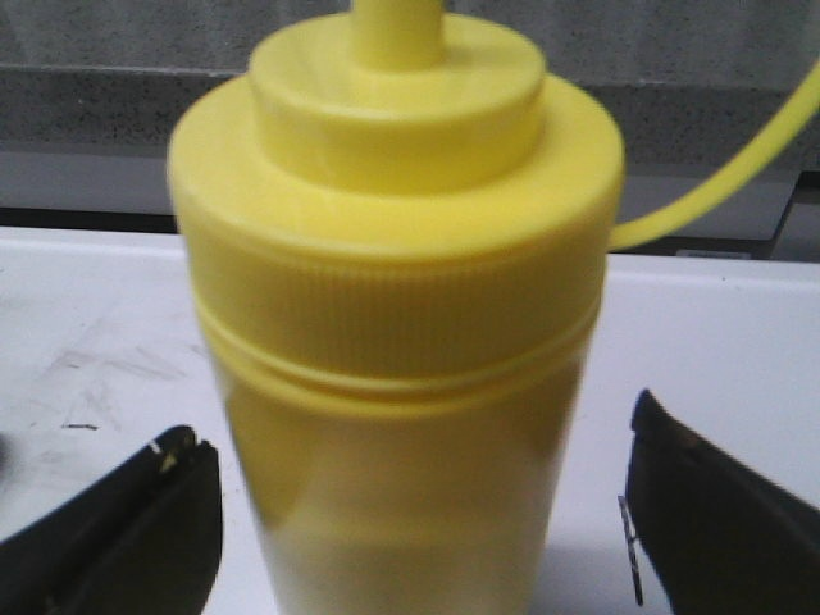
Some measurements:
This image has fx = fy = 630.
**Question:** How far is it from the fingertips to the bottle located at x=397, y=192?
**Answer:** 6.0cm

